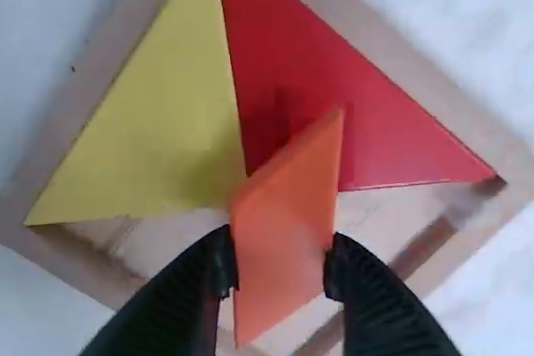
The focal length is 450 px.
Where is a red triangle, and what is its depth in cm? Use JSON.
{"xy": [320, 92], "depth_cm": 11.7}
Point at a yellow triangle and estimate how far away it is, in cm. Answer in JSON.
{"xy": [160, 151], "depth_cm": 12.4}
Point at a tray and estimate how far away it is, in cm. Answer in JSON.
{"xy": [510, 176], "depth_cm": 12.9}
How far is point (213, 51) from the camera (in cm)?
11.3
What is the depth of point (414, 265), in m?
0.141
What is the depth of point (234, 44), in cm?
11.2
